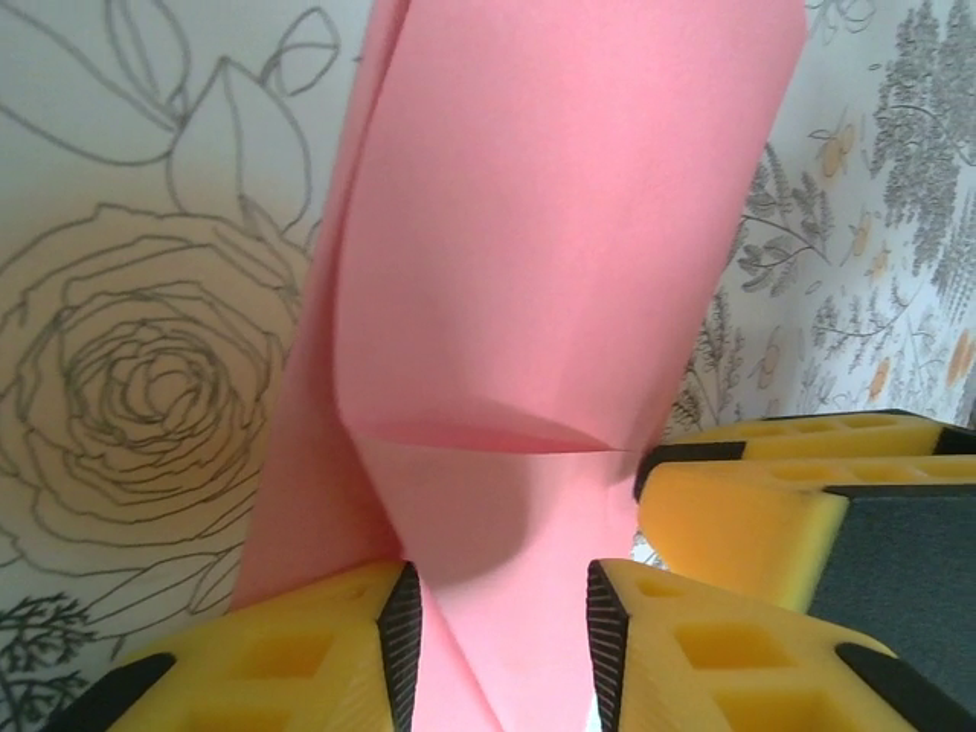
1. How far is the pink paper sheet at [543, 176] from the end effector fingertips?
About 6.5 centimeters
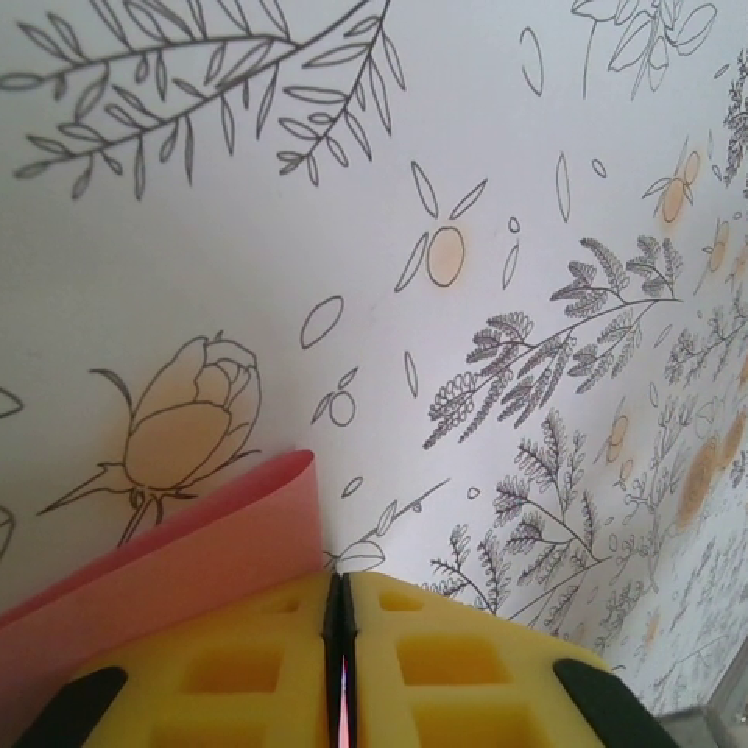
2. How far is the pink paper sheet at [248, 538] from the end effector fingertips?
About 2.4 centimeters
